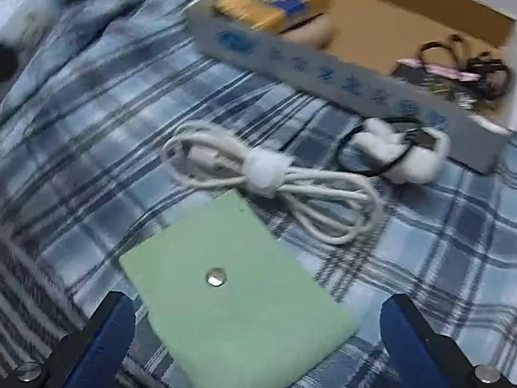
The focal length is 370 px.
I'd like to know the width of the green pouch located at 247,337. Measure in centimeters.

6.9 centimeters

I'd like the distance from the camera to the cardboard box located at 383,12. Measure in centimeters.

31.1 centimeters

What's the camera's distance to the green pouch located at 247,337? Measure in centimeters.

14.7 centimeters

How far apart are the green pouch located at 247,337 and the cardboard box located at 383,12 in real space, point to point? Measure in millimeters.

317 millimeters

